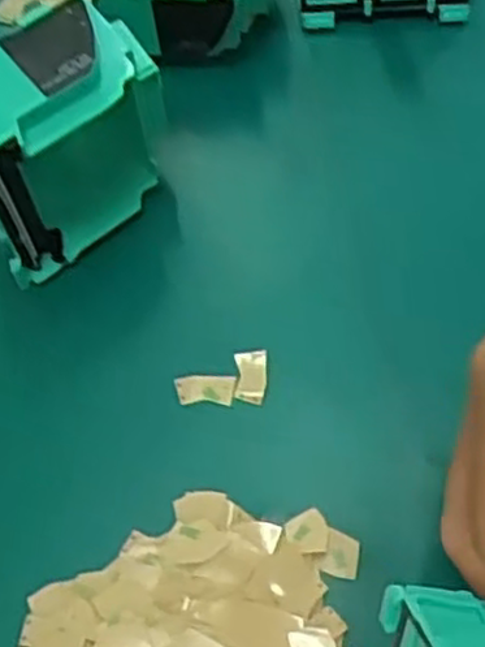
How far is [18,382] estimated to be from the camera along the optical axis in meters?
0.337

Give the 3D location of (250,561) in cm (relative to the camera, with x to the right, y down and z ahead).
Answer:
(0.2, 7.7, 29.6)

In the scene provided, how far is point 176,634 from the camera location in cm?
28.4

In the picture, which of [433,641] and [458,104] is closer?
[433,641]

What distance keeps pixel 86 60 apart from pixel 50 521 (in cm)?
15.0

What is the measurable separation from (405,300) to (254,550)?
0.123 metres

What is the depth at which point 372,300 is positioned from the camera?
0.365 meters

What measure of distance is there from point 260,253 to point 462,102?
10.8 centimetres

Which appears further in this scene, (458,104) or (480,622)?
(458,104)

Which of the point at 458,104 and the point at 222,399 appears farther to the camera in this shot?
the point at 458,104

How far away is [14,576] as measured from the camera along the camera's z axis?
0.307 m

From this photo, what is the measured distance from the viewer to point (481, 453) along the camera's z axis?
220 millimetres

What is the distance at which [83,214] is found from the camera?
1.186 ft

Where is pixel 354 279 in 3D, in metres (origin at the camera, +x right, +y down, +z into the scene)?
(0.044, -0.017, 0.369)

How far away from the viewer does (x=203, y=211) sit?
14.65 inches

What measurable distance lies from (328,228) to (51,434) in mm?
134

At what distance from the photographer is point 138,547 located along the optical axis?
0.303m

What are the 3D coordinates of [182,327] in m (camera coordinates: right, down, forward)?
(-0.022, 0.002, 0.349)

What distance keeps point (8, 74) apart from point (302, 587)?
18.6 cm

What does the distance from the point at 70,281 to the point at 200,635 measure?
14.2cm

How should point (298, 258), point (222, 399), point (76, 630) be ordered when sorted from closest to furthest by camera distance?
point (76, 630) < point (222, 399) < point (298, 258)

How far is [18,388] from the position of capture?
336 millimetres

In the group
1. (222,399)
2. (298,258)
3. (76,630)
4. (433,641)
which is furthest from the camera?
(298,258)
